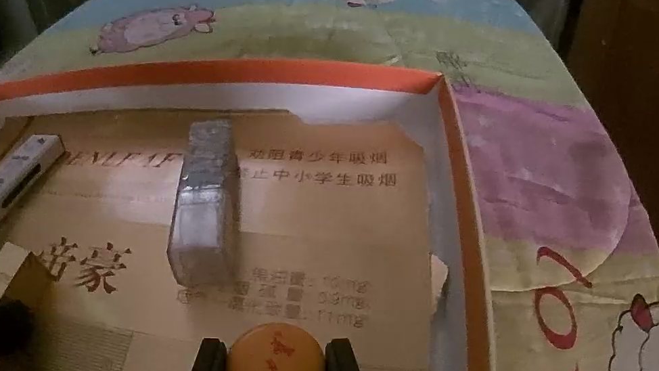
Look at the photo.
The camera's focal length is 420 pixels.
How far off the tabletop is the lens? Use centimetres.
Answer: 12.9 centimeters
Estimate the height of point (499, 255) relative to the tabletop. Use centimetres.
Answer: 0.0 centimeters
